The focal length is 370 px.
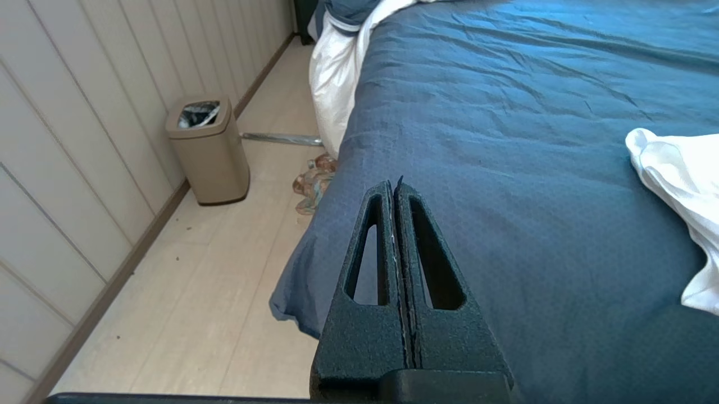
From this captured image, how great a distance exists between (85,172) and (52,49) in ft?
0.809

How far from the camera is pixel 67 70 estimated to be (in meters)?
0.726

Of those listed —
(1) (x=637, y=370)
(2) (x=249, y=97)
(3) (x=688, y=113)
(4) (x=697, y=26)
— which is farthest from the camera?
(2) (x=249, y=97)

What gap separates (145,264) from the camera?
936 millimetres

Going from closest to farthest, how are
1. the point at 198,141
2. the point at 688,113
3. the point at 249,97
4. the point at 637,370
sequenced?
1. the point at 637,370
2. the point at 688,113
3. the point at 198,141
4. the point at 249,97

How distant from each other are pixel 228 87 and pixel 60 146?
27.45 inches

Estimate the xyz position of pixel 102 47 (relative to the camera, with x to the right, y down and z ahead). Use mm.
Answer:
(-564, -356, 798)

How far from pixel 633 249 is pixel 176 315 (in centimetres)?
86.9

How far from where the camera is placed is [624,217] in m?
0.347

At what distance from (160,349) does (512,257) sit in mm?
772

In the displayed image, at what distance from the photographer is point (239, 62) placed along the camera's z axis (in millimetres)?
1403

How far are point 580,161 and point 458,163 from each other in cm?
13.6

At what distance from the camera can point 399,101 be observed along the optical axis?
498mm

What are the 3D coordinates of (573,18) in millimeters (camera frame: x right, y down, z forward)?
(417, -368, 698)

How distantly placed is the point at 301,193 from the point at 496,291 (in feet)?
2.712

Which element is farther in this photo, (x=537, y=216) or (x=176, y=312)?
(x=176, y=312)

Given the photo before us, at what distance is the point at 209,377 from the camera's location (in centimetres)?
74.1

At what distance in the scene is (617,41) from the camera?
0.609 m

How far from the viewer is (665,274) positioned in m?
0.325

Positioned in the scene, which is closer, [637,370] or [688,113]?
[637,370]

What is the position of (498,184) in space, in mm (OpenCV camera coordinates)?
(145, -25, 376)

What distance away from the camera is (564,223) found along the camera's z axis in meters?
0.349

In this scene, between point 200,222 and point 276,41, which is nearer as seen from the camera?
point 200,222
